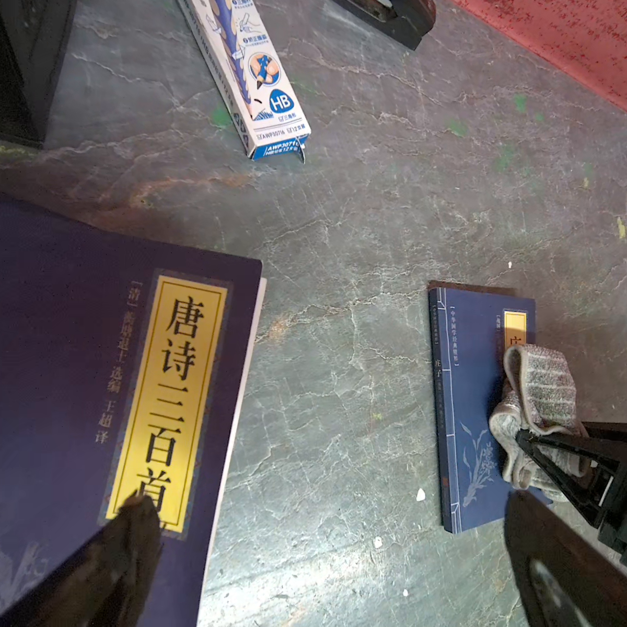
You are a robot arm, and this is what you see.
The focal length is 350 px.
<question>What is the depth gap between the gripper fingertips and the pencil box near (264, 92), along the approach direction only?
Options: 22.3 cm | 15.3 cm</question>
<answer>22.3 cm</answer>
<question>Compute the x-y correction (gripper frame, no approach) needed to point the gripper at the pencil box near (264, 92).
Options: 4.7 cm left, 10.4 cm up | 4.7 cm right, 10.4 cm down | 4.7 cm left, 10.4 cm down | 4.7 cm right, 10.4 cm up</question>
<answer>4.7 cm left, 10.4 cm up</answer>
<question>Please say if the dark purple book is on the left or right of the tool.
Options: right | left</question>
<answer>left</answer>
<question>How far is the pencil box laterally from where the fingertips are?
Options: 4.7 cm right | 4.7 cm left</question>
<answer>4.7 cm left</answer>
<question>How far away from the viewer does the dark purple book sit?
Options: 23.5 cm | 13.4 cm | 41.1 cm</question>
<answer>13.4 cm</answer>
